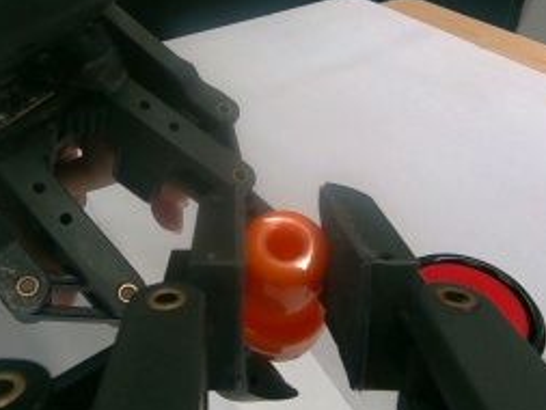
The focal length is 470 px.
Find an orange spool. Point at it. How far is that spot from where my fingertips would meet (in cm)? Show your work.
Where the fingertips would meet: pixel (278, 225), depth ≈ 11.2 cm
Orange spool: pixel (288, 244), depth ≈ 9.2 cm
Ahead = object depth − fingertip depth = 9.2 − 11.2 = -2.0 cm
Right of the fingertips ≈ 0.0 cm
Down from the fingertips ≈ 0.3 cm
Distance = √(ahead² + right² + down²) = √((-2.0)² + 0.0² + 0.3²) = 2.0 cm
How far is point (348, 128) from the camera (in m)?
0.357
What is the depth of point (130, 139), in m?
0.143
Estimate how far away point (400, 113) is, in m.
0.368
